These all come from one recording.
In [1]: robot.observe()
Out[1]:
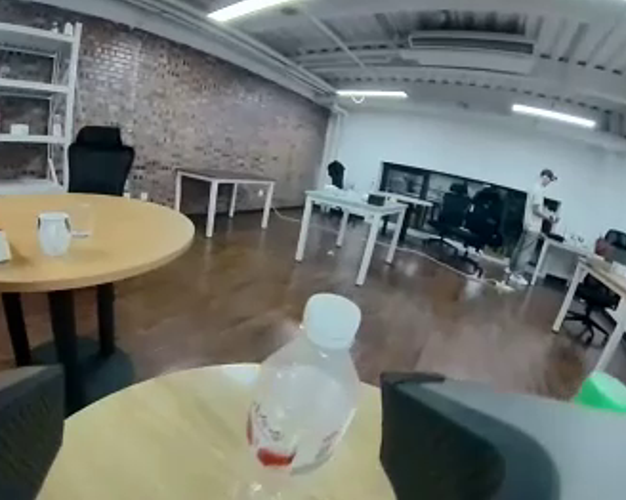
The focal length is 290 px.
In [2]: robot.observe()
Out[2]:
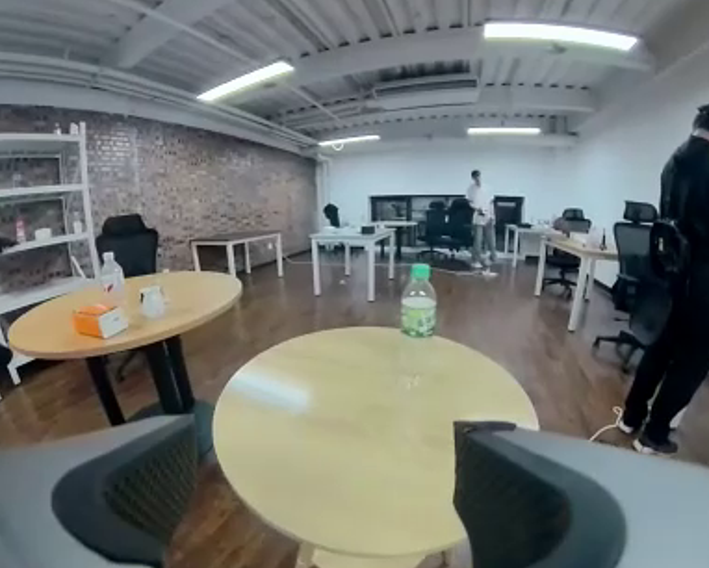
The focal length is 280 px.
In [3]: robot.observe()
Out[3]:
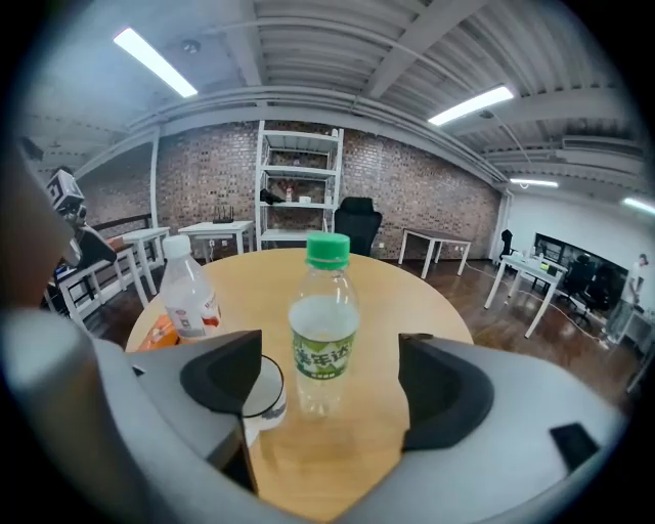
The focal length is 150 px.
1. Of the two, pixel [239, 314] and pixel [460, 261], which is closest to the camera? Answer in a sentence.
Between pixel [239, 314] and pixel [460, 261], the one that comes first in depth is pixel [239, 314].
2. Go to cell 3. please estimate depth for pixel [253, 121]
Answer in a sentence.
Seen from the camera, pixel [253, 121] lies at a depth of 1.83 meters.
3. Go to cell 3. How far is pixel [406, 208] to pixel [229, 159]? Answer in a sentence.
The distance of pixel [406, 208] from pixel [229, 159] is about 3.26 meters.
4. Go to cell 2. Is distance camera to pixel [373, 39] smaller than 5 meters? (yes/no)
Yes
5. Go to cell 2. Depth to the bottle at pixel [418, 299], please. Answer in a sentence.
The camera is separated from the bottle at pixel [418, 299] by 0.49 meters.
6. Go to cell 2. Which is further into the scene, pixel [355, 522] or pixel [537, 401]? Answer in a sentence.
Between pixel [355, 522] and pixel [537, 401], the more distant from the lens is pixel [537, 401].
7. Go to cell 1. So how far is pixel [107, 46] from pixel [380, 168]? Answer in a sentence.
The direct distance between pixel [107, 46] and pixel [380, 168] works out to 5.23 meters.
